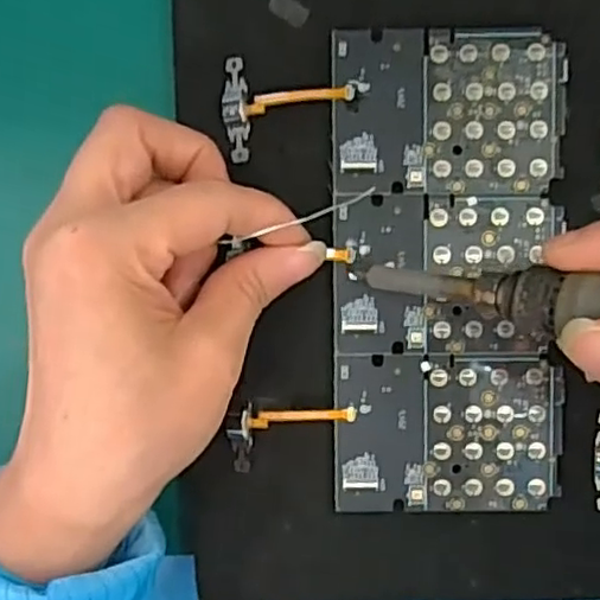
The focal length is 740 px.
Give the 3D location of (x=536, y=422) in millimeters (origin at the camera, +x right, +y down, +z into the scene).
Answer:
(84, 44, 251)

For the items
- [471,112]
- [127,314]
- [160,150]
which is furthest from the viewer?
[471,112]

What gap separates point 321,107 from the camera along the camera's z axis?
0.267m

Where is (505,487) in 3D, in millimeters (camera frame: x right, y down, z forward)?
(73, 67, 250)

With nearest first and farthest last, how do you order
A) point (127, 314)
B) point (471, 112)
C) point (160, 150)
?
point (127, 314) < point (160, 150) < point (471, 112)

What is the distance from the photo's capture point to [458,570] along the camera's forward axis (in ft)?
0.841

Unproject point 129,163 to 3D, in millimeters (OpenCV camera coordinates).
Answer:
(-50, -39, 232)

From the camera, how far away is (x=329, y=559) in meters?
0.259

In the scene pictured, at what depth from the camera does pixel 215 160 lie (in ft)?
0.809

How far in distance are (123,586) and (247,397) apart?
0.077 meters

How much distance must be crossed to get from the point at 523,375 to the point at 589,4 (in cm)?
13.1

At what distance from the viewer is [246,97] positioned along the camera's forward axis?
0.887 ft

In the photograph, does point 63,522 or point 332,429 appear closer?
point 63,522

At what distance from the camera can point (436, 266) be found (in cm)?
25.9

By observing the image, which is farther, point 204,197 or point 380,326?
point 380,326

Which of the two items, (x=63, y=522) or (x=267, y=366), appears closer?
(x=63, y=522)

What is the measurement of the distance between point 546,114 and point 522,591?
0.558ft

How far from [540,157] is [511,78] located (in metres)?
0.029

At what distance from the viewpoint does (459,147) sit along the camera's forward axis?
26.1 cm

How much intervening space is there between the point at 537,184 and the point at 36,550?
0.201 m

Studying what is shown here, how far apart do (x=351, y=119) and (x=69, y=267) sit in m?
0.114

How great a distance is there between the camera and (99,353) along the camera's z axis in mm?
207

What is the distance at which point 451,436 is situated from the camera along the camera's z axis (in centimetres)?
25.3
